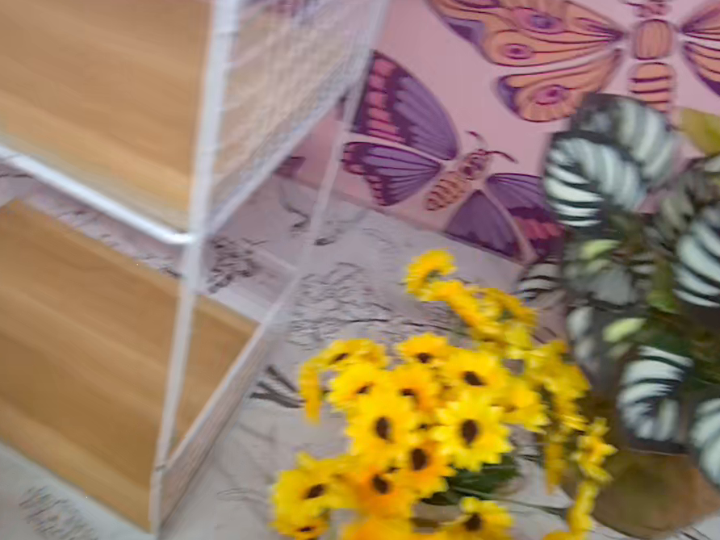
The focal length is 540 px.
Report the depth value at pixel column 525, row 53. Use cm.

58.1 cm.

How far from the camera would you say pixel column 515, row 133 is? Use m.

0.625 m.

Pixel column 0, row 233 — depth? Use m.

0.462 m.

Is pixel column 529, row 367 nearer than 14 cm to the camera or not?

No.

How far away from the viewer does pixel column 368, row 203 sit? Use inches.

27.4 in.

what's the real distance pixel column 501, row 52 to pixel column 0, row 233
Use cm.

51.4 cm.

